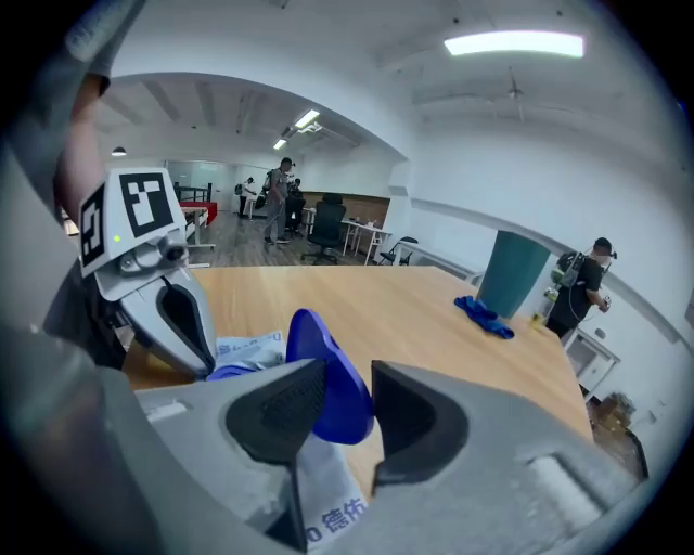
Does the gap between the lens and the surface at (356,314) exceed 0.57 m? (Y/N)
N

Does the gap between the lens and the raised lid at (331,378) exceed 0.21 m? (Y/N)
N

Does the gap between the lens and the surface at (462,166) exceed 1 m? (Y/N)
Y

Does the gap between the lens and the surface at (436,276) exceed 1 m? (Y/N)
N

Does the gap between the lens and the surface at (346,221) exceed 4 m? (Y/N)
N

Does the gap between the lens and the surface at (432,166) exceed 1 m? (Y/N)
Y

How far is the raised lid at (331,378) away from the surface at (356,314)?
About 0.21 m apart.

Which is closest to the camera between the surface at (304,243) and the surface at (459,147)?
Going with the surface at (459,147).

